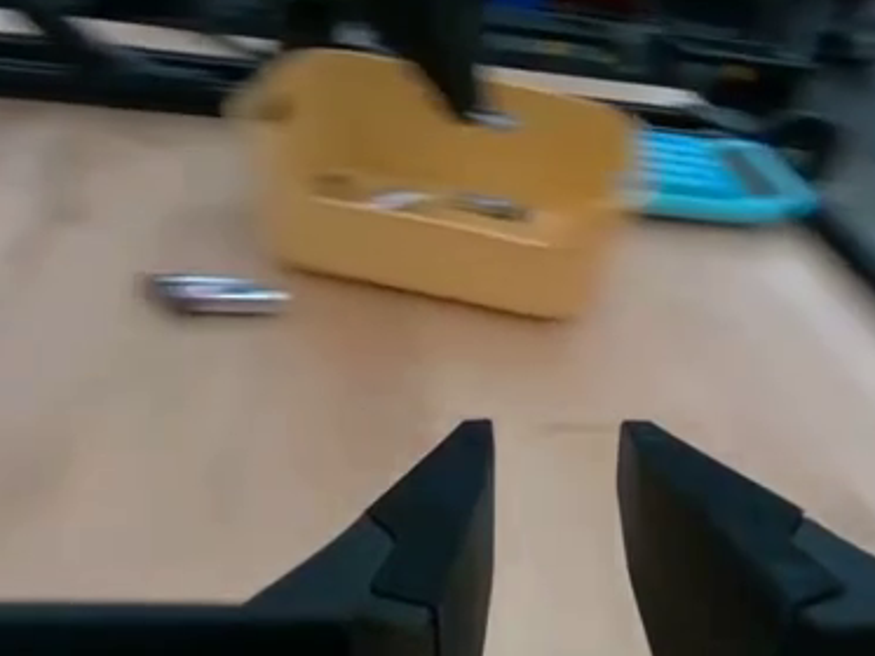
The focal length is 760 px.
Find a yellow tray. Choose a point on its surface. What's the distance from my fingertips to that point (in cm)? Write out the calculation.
Where the fingertips would meet: pixel (560, 442), depth ~ 10.9 cm
Yellow tray: pixel (521, 202), depth ~ 49.7 cm
Forward = object depth - fingertip depth = 49.7 - 10.9 = 38.8 cm
Right of the fingertips ~ 1.2 cm
Down from the fingertips ~ -9.1 cm
Total distance = sqrt(forward**2 + right**2 + down**2) = sqrt(38.8**2 + 1.2**2 + (-9.1)**2) = 39.9 cm
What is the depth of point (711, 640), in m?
0.07
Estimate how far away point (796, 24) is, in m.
3.14
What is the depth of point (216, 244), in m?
0.41
